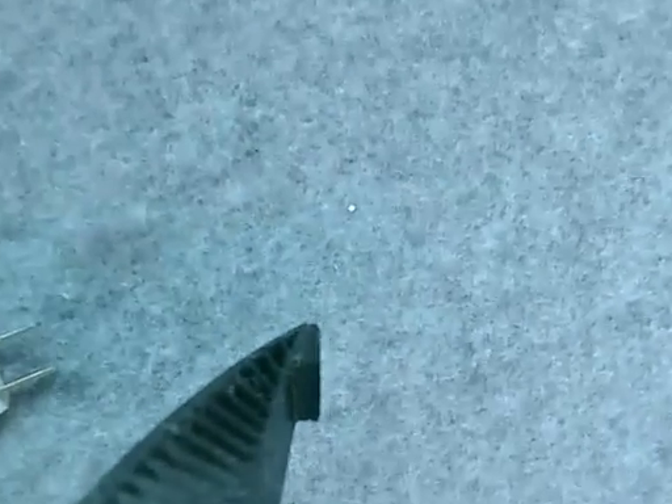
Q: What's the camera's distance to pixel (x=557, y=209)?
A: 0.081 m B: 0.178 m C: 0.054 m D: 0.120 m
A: B
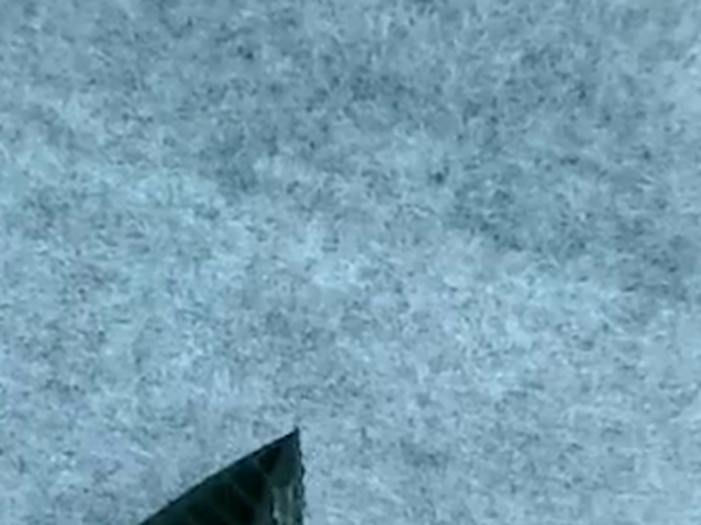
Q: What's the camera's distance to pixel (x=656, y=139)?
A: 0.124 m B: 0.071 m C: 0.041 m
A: A
